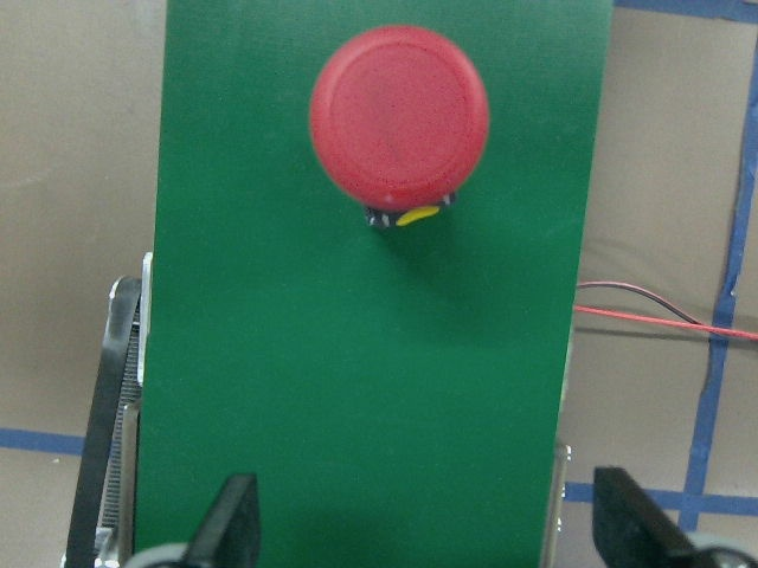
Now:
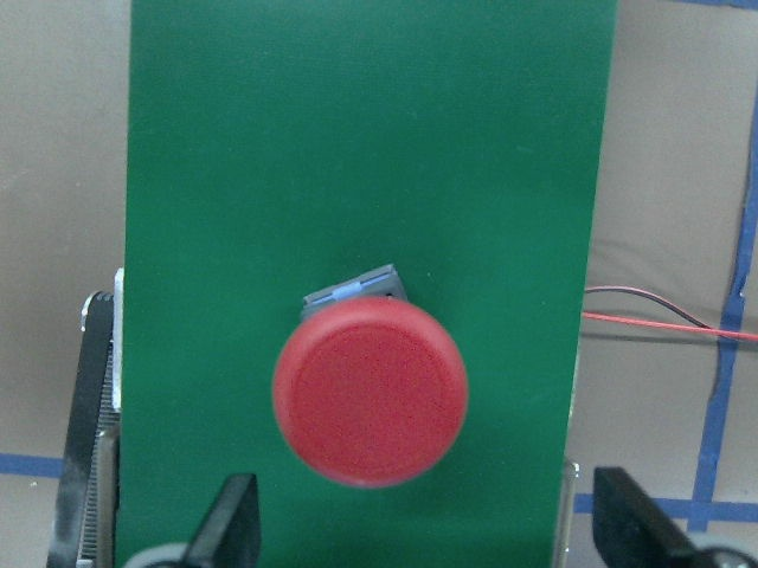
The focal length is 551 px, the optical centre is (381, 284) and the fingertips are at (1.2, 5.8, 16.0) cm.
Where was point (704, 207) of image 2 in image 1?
[696, 209]
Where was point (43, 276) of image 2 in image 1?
[72, 263]
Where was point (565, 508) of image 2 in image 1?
[555, 491]
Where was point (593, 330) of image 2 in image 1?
[589, 324]
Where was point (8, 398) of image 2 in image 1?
[34, 378]
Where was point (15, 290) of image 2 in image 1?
[45, 276]
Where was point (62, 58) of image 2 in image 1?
[95, 60]
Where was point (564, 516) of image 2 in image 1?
[554, 501]
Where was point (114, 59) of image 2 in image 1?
[143, 61]
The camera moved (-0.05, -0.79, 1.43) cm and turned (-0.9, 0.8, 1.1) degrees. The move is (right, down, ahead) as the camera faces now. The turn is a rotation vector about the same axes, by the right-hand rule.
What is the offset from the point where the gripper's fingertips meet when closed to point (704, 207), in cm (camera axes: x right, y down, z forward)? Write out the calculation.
Same point in image 1: (696, 209)
Lens distortion: small
Without the rotation = (696, 209) rotated by (0.9, -0.8, -1.1) degrees = (685, 195)
Parallax in x = 685 - 704 = -19 px
Pixels from centre = 685 - 381 = 304 px
Depth = (focal length · move right - pixels from centre · move ahead) / parallax = (551 · (-0.05) - 304 · 1.43) / (-19) = (-27.55 - 434.72) / (-19) = -462.27 / (-19) = 24.3 cm
Right of the camera = (x - centre x) · depth / focal length = (704 - 381) · 24.3 / 551 = 14.2 cm
Down from the camera = (y - centre y) · depth / focal length = (207 - 284) · 24.3 / 551 = -3.4 cm
From the fingertips = (right, down, depth) - fingertips = (14.2, -3.4, 24.3) - (1.2, 5.8, 16.0) = (13.0, -9.2, 8.3) cm
Between the fingers? no
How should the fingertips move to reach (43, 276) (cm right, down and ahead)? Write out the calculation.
Same point in image 1: (72, 263)
Lens distortion: small
Without the rotation = (72, 263) rotated by (0.9, -0.8, -1.1) degrees = (61, 260)
Parallax in x = 61 - 43 = 18 px
Pixels from centre = 61 - 381 = -320 px
Depth = (focal length · move right - pixels from centre · move ahead) / parallax = (551 · (-0.05) - (-320) · 1.43) / 18 = (-27.55 - (-457.6)) / 18 = 430.05 / 18 = 23.9 cm
Right of the camera = (x - centre x) · depth / focal length = (43 - 381) · 23.9 / 551 = -14.7 cm
Down from the camera = (y - centre y) · depth / focal length = (276 - 284) · 23.9 / 551 = -0.3 cm
From the fingertips = (right, down, depth) - fingertips = (-14.7, -0.3, 23.9) - (1.2, 5.8, 16.0) = (-15.9, -6.1, 7.9) cm
Between the fingers? no
